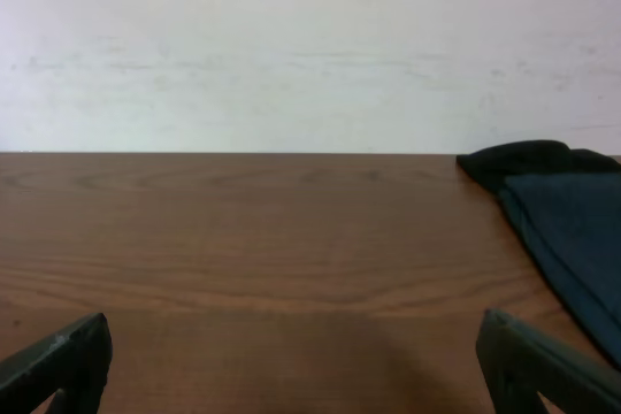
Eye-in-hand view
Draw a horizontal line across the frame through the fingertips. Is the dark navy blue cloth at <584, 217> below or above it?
The dark navy blue cloth at <584, 217> appears above the fingertips in the frame.

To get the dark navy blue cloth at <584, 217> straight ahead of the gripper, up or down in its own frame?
The gripper should go down.

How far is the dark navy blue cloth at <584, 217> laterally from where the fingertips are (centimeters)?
Approximately 29.8 centimeters to the right.

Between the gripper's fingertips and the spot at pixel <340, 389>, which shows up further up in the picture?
In the picture, the gripper's fingertips appear further up.

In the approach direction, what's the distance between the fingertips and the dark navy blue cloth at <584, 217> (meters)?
Approx. 0.269 meters.

